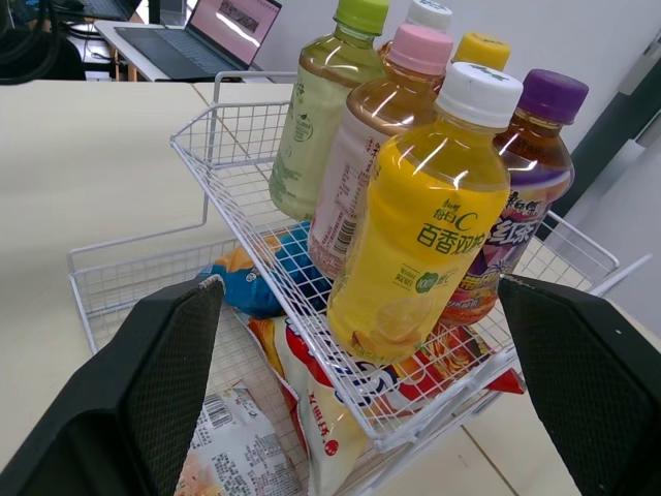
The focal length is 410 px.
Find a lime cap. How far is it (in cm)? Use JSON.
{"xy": [364, 16], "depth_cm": 23.6}
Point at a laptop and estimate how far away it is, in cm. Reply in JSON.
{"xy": [223, 35], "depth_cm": 102.4}
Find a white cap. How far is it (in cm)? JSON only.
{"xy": [480, 95], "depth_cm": 15.2}
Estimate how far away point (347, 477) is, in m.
0.284
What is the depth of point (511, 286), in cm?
9.8
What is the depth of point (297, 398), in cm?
30.5
